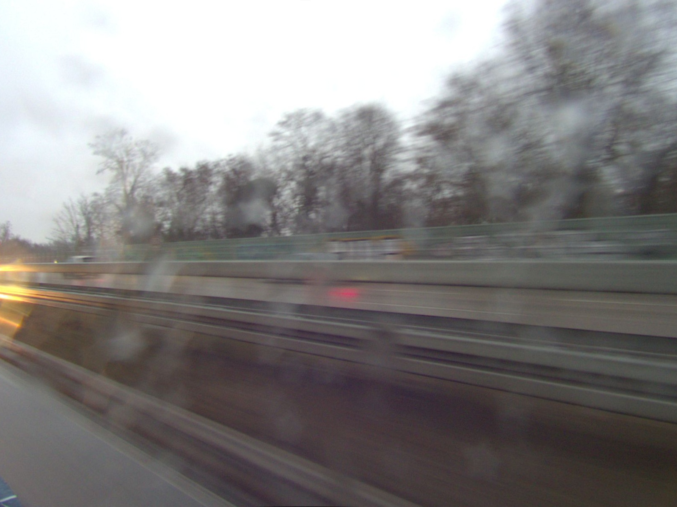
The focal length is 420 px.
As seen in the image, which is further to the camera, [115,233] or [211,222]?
[115,233]

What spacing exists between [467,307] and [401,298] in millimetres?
495

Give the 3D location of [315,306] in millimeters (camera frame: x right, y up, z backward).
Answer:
(-638, -1370, -11216)

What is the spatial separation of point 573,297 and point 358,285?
161 centimetres

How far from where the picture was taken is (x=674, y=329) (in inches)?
106

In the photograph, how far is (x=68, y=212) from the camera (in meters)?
54.4

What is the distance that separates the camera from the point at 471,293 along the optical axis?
312cm

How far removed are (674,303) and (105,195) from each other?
54294 millimetres

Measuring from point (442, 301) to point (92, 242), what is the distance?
53476 mm

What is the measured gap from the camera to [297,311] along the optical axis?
1026cm

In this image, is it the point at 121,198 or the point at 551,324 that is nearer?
the point at 551,324

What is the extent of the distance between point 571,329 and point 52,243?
63.2 m

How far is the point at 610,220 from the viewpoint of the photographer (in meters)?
16.1

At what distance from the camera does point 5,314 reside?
1048 centimetres

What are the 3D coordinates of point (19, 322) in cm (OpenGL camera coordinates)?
(-735, -154, -922)

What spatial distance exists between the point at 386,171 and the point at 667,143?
11.9 m

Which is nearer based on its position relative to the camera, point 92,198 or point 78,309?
point 78,309

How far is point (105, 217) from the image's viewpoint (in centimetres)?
4454

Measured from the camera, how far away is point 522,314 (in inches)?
117

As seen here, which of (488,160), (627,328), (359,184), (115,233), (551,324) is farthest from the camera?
(115,233)

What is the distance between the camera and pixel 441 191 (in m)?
24.0

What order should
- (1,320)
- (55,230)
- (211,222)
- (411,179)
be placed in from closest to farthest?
(1,320) < (411,179) < (211,222) < (55,230)

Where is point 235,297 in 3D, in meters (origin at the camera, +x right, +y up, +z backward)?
(-3.52, -1.45, -14.18)
